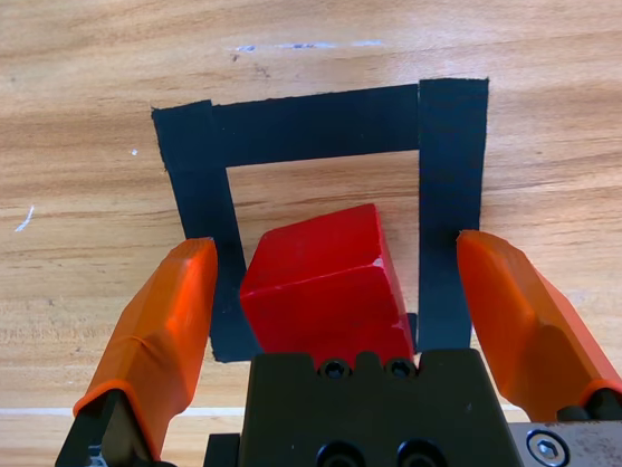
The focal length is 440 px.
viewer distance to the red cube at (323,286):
12 centimetres
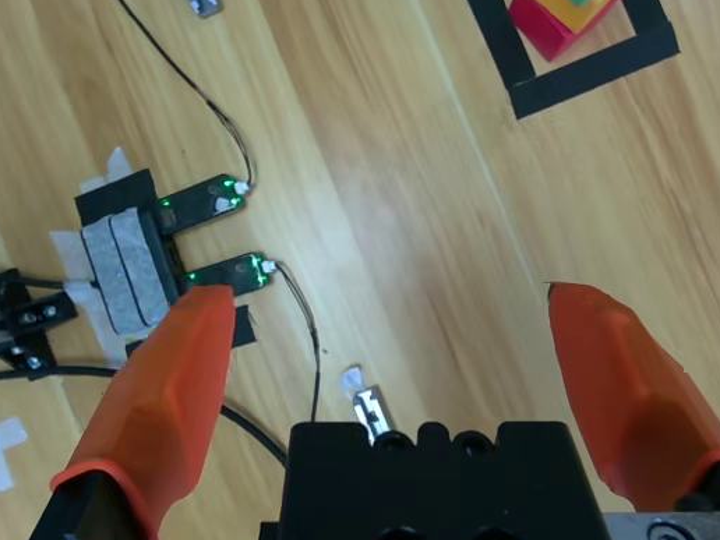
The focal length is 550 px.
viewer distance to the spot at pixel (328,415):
35 centimetres
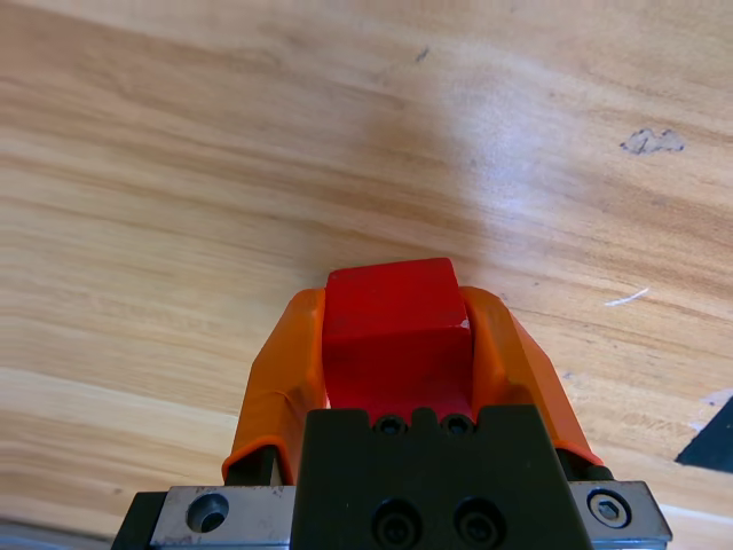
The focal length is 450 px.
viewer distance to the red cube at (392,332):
12 centimetres
